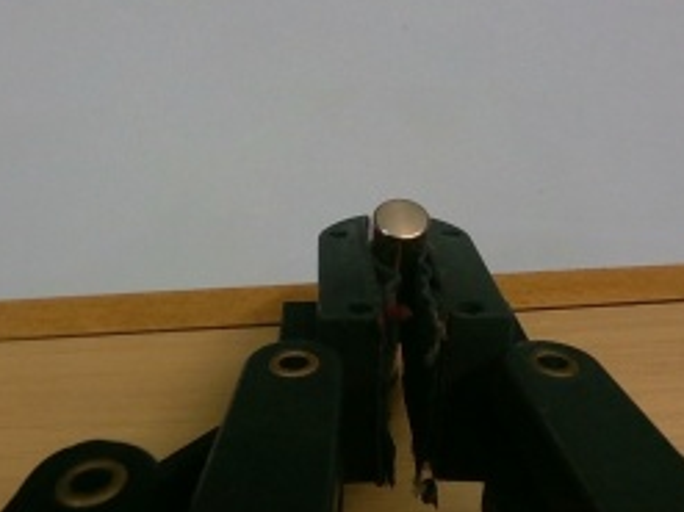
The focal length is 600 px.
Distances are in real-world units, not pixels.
point [452, 372] distance from point [142, 322]	93 mm.
distant one of the small metal cylindrical peg at [400, 222], point [344, 31]	Point [344, 31].
distance point [358, 386] to the small metal cylindrical peg at [400, 222]	34 mm.
farther from camera (point [358, 386] vs point [198, 247])	Point [198, 247].
depth at point [452, 167]	194 mm.
estimated depth of point [452, 372]	78 mm.
